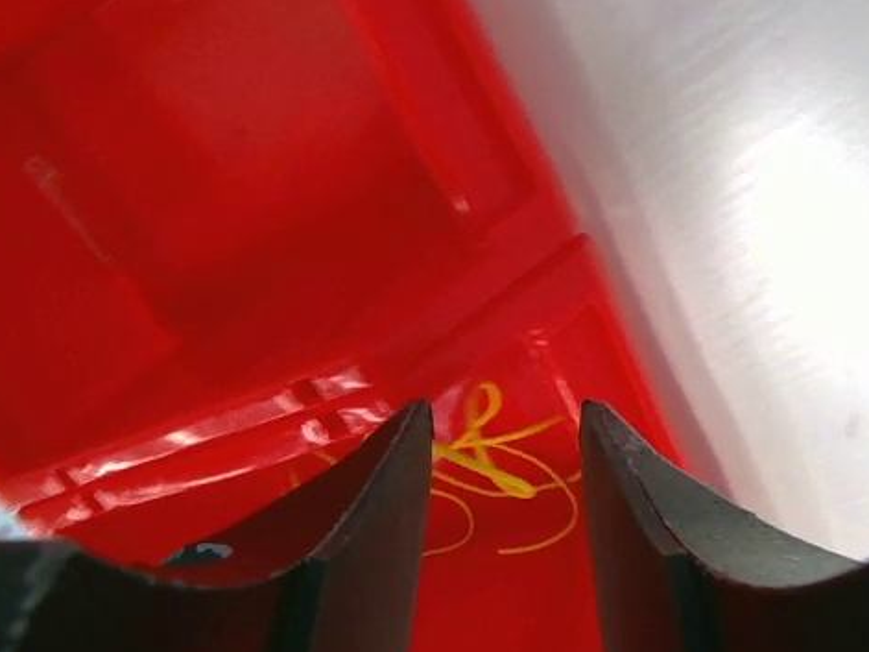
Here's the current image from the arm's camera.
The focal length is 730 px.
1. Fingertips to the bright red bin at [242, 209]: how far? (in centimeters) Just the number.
12.9
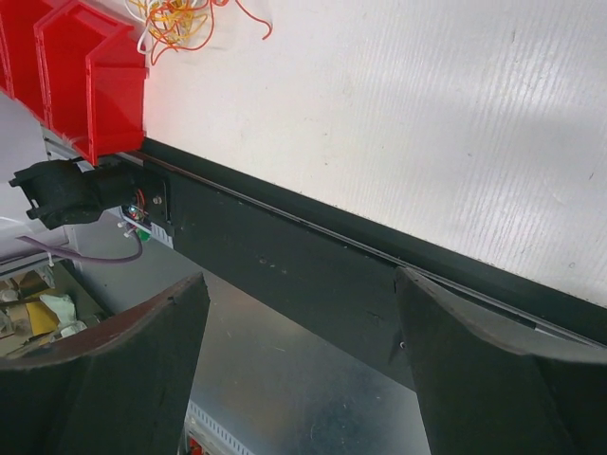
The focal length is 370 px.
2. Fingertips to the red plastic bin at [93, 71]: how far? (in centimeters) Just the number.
42.7
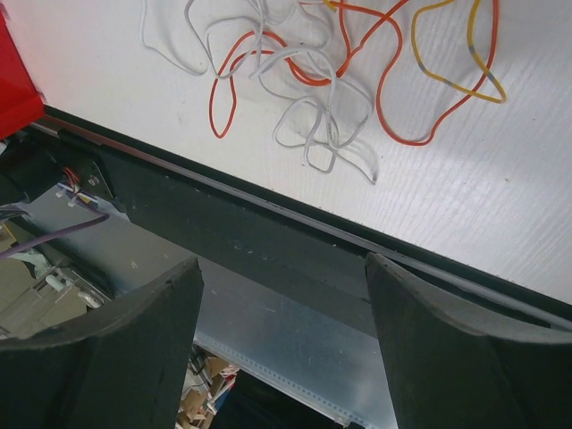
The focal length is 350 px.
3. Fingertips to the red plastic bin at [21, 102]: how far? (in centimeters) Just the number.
37.1
